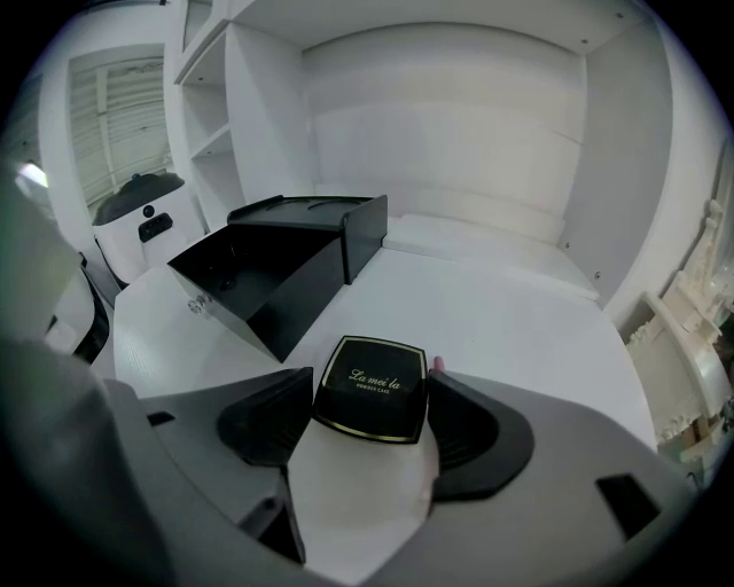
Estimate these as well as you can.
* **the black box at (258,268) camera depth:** 22.7 centimetres.
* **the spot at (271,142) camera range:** 28.7 centimetres.
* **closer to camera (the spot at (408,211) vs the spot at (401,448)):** The spot at (401,448).
